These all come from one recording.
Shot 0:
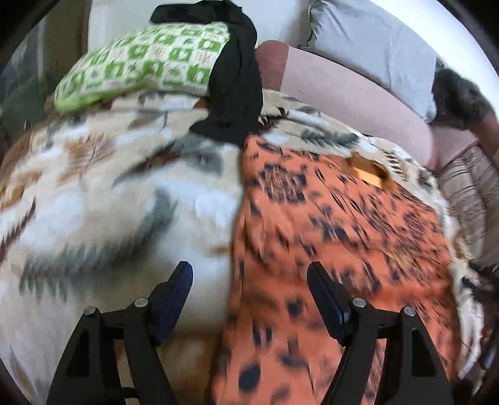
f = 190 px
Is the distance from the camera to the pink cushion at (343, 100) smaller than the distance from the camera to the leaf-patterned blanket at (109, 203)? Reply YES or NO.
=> NO
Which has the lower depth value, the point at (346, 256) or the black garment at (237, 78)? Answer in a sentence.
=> It's the point at (346, 256).
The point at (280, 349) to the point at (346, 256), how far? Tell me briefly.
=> Just about 11.1 centimetres.
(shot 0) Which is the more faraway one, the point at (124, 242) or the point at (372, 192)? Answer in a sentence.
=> That's the point at (372, 192).
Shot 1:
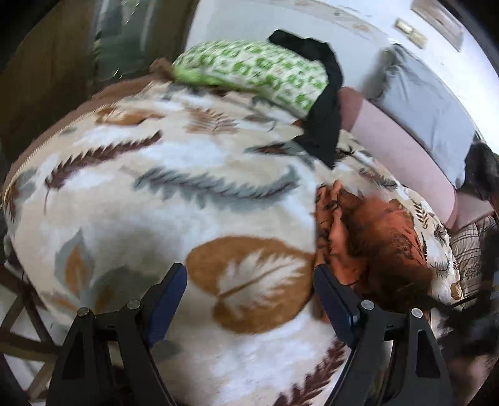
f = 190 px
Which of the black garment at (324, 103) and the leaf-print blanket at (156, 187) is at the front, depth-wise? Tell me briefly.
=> The leaf-print blanket, by the look of it.
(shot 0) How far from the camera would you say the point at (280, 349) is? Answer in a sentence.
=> That's 12.2 centimetres.
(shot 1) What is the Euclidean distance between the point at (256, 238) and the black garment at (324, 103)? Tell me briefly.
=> Just about 43.5 centimetres.
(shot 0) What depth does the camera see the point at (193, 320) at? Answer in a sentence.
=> The point at (193, 320) sits about 13.3 centimetres away.
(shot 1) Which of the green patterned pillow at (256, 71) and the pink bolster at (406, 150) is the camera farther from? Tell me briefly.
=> The pink bolster.
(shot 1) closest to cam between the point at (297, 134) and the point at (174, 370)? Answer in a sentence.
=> The point at (174, 370) sits closer.
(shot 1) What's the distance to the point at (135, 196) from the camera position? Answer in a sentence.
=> It's about 18.6 centimetres away.
